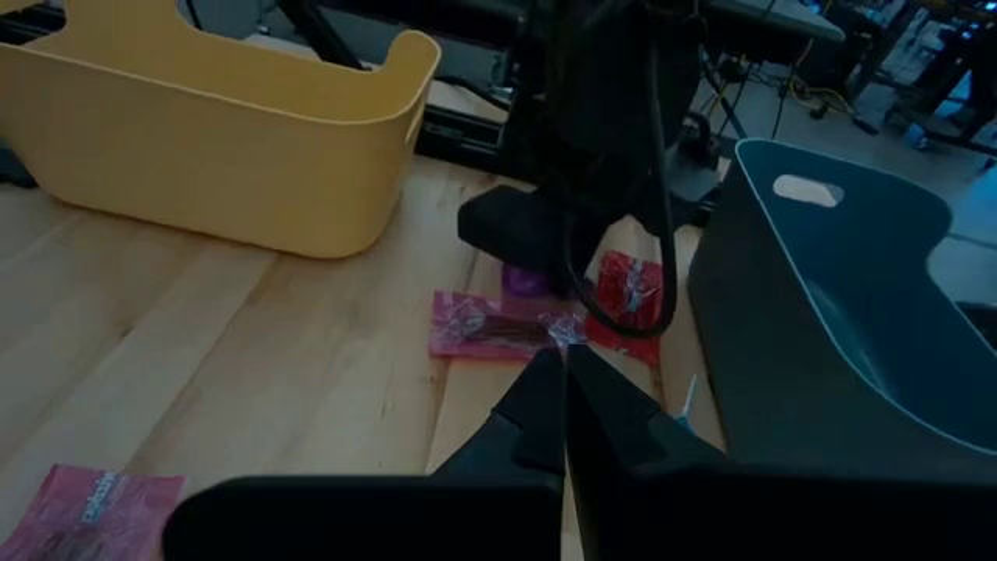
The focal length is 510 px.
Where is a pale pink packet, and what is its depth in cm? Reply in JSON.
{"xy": [486, 328], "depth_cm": 34.5}
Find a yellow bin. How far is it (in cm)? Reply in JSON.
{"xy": [178, 127], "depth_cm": 28.1}
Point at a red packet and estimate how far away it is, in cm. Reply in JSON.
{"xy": [628, 290], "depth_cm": 40.6}
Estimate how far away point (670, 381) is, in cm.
35.2
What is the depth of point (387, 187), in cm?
33.9
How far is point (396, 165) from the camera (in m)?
0.334
